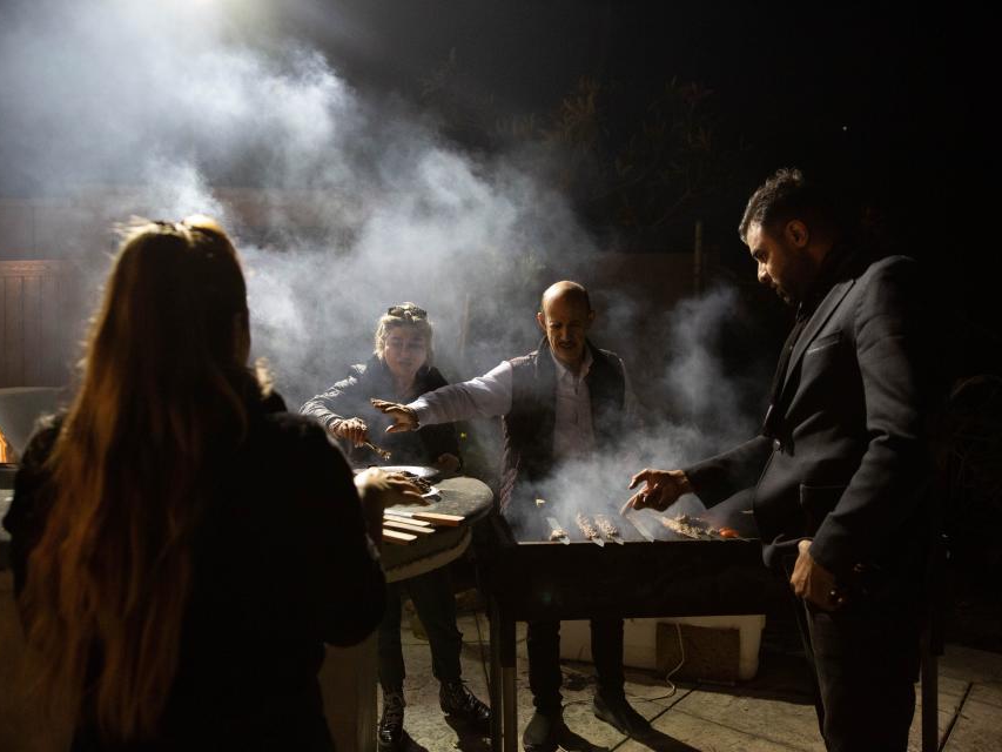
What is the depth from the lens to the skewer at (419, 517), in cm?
262.7
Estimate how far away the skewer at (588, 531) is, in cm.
375.3
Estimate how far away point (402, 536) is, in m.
2.404
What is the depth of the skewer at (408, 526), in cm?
253.3
